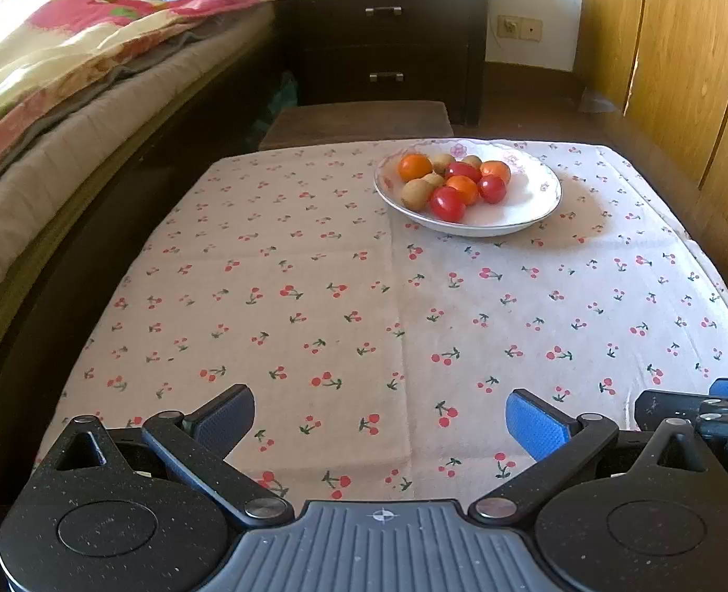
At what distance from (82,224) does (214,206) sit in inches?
6.05

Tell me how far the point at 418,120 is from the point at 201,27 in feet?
1.403

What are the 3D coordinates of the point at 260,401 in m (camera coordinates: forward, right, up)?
(0.239, -0.067, -0.067)

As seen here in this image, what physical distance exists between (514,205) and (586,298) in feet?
0.420

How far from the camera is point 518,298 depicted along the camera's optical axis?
0.286m

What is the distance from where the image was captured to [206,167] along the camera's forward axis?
554 mm

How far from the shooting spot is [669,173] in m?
0.748

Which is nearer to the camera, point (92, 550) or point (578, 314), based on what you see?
point (92, 550)

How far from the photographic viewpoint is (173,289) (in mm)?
316

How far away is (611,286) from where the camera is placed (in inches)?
11.19

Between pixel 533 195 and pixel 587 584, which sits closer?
pixel 587 584

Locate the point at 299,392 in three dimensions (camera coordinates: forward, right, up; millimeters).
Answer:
(244, -42, -61)

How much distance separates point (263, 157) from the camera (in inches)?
19.72

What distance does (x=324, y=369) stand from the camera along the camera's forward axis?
0.256 m

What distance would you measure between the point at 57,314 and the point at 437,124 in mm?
522

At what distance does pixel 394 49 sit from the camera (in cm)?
90.9

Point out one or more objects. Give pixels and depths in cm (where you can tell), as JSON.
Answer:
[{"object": "flowered quilt", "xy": [70, 52]}, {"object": "low wooden stool", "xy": [358, 122], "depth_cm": 54.4}, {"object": "cherry-print cloth", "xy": [331, 314], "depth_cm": 28.9}, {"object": "white plate", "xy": [525, 204], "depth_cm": 35.9}, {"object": "dark nightstand", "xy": [389, 41], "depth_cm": 89.2}]

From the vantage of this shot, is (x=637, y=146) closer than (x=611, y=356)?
No
